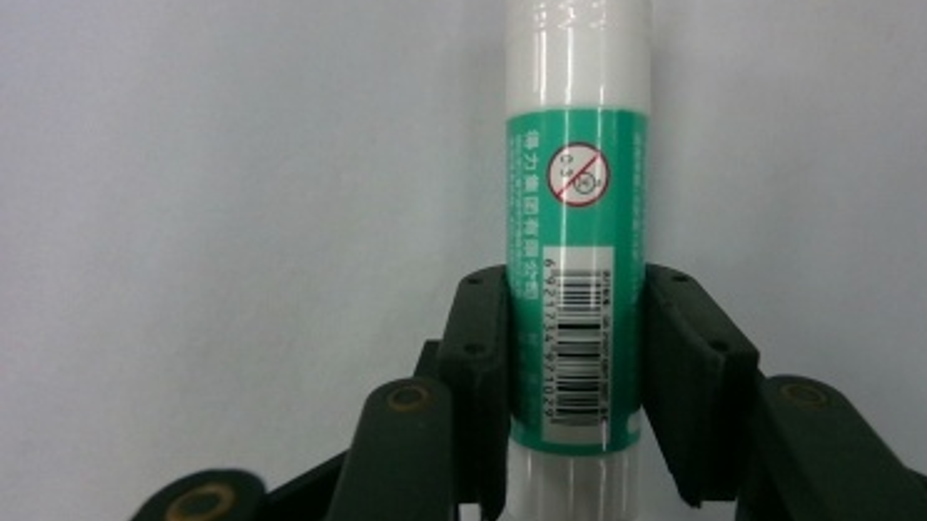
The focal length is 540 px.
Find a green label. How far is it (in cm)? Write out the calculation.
Position in the image: (574, 148)
Edges: (576, 110), (576, 452)
Size in pixels = 452 - 110 = 342 px
Real size ~ 5.1 cm
Distance from the camera = focal length * real size / size in pixels = 540 * 5.1 / 342 = 8.1 cm
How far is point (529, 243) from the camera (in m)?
0.082
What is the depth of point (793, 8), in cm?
11.3
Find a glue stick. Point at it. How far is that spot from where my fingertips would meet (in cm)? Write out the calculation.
Where the fingertips would meet: pixel (573, 308), depth ~ 11.4 cm
Glue stick: pixel (576, 23), depth ~ 7.6 cm
Ahead = object depth - fingertip depth = 7.6 - 11.4 = -3.8 cm
Right of the fingertips ~ -0.3 cm
Down from the fingertips ~ -4.3 cm
Straight-line distance = sqrt(ahead**2 + right**2 + down**2) = sqrt((-3.8)**2 + (-0.3)**2 + (-4.3)**2) = 5.7 cm
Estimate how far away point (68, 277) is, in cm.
13.0
